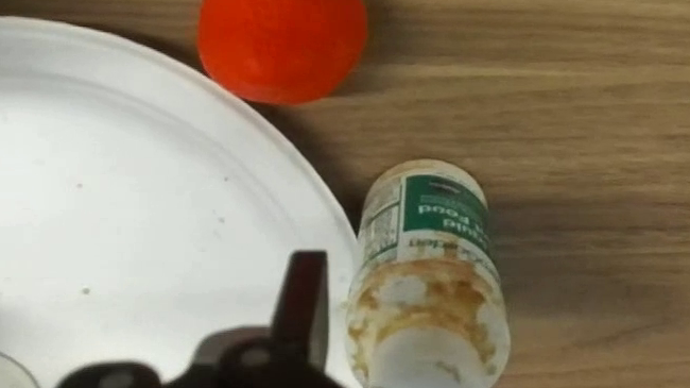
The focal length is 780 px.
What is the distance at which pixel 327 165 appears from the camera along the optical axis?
0.26 m

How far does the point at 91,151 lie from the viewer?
25.9 centimetres

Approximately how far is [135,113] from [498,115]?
0.11 metres

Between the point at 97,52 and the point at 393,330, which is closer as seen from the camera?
the point at 393,330

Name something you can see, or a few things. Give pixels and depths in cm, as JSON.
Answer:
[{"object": "orange plushie", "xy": [282, 23], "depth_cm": 19.4}, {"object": "green label", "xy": [448, 207], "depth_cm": 22.4}]

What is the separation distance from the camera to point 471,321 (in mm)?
183

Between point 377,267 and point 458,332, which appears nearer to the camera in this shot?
point 458,332

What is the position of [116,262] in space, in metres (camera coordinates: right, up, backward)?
(-0.080, -0.024, -0.279)

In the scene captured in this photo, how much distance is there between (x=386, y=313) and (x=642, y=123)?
113 mm

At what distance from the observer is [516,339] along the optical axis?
0.924ft

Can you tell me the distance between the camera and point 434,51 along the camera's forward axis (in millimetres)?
238

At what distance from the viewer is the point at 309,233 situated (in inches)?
9.75

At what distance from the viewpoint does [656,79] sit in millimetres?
236

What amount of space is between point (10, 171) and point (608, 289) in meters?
0.21

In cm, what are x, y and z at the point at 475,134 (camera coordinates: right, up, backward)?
(4.2, 1.9, -24.9)

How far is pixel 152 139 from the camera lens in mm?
254

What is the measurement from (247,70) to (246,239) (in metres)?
0.09

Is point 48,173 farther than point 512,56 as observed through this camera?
Yes
